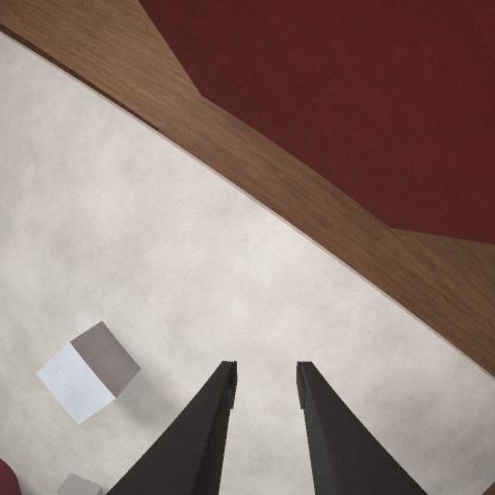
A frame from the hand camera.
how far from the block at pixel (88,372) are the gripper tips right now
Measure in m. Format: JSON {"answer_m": 0.115}
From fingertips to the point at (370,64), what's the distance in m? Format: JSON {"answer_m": 0.318}
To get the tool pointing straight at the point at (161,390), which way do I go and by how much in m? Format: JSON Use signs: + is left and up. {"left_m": 0.078, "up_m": -0.057}
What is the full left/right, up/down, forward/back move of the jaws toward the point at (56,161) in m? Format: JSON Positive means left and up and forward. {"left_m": 0.154, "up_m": 0.111, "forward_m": 0.077}
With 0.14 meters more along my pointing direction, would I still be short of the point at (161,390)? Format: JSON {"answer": false}
